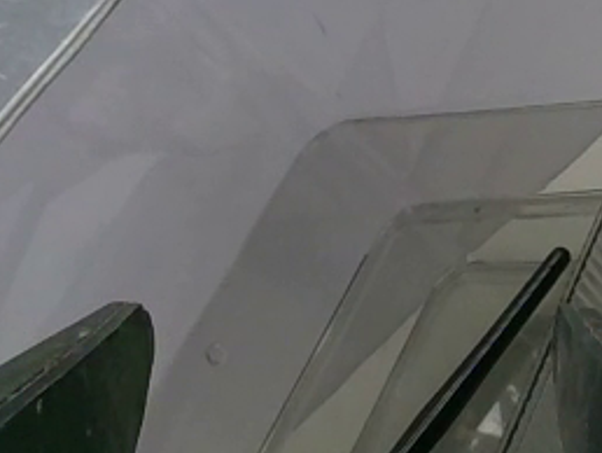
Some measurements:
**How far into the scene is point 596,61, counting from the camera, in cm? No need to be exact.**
Approximately 31 centimeters.

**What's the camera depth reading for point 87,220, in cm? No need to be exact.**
Approximately 37 centimeters.

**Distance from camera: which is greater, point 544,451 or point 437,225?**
Point 437,225 is deeper.

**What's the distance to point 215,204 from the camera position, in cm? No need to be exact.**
Point 215,204 sits about 40 centimeters away.

